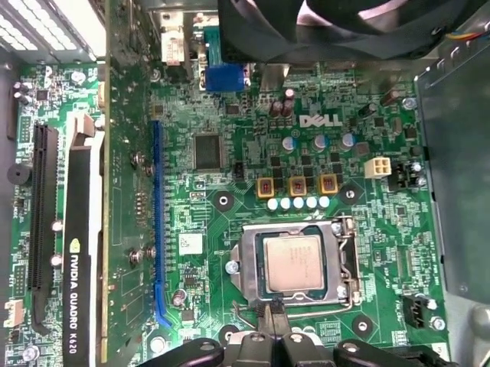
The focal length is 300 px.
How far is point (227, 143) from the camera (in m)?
0.182
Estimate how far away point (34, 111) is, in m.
0.177
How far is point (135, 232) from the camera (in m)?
0.129
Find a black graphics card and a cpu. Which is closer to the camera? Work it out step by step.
Black graphics card: pixel (80, 245), depth ~ 10.1 cm
Cpu: pixel (292, 262), depth ~ 16.8 cm
Compare the depths: 10.1 < 16.8
Closer: black graphics card
